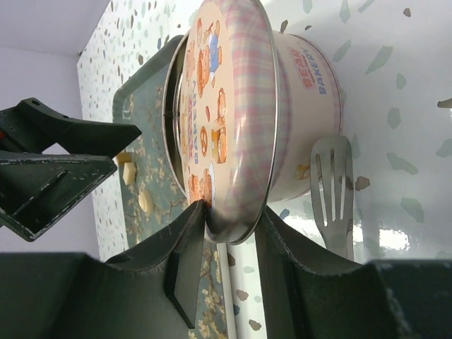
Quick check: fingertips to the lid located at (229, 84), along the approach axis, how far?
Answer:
0.4 inches
